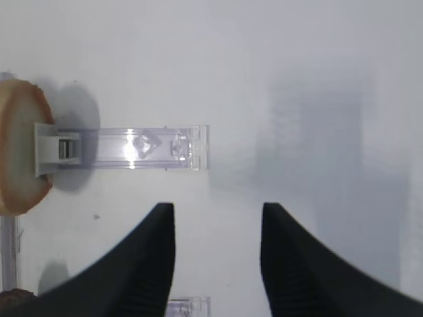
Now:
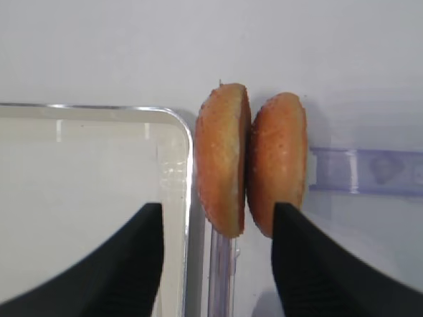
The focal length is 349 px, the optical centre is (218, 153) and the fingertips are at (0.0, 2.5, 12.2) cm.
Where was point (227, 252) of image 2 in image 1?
[11, 232]
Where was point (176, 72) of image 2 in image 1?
out of view
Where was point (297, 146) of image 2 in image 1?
out of view
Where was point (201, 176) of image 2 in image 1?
out of view
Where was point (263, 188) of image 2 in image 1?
out of view
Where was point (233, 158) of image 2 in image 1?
out of view
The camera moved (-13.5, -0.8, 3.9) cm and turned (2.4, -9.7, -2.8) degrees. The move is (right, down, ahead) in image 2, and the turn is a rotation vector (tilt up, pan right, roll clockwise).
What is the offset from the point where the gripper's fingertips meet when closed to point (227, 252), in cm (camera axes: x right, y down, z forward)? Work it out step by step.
In image 1: (11, 232)
Lens distortion: small
Without the rotation = (11, 232) rotated by (-2.4, 9.7, 2.8) degrees = (79, 232)
Parallax in x = 79 − 227 = -148 px
Pixels from centre = 79 − 218 = -139 px
Depth = (focal length × move right − pixels from centre × move ahead) ÷ parallax = (349 × (-13.5) − (-139) × 3.9) ÷ (-148) = (-4711.5 − (-542.1)) ÷ (-148) = -4169.4 ÷ (-148) = 28.2 cm
Right of the camera = (x − centre x) × depth ÷ focal length = (227 − 218) × 28.2 ÷ 349 = 0.7 cm
Down from the camera = (y − centre y) × depth ÷ focal length = (252 − 153) × 28.2 ÷ 349 = 8.0 cm
Offset = (right, down, depth) − fingertips = (0.7, 8.0, 28.2) − (0.0, 2.5, 12.2) = (0.7, 5.5, 16.0) cm
Between the fingers? no
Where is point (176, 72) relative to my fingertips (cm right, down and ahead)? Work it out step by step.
In image 1: out of view, so can't triangulate
Estimated depth ≈ 29.8 cm
Right of the camera = (x − centre x) × depth ÷ focal length = (176 − 218) × 29.8 ÷ 349 = -3.6 cm
Down from the camera = (y − centre y) × depth ÷ focal length = (72 − 153) × 29.8 ÷ 349 = -6.9 cm
Offset = (right, down, depth) − fingertips = (-3.6, -6.9, 29.8) − (0.0, 2.5, 12.2) = (-3.6, -9.4, 17.6) cm
Between the fingers? no
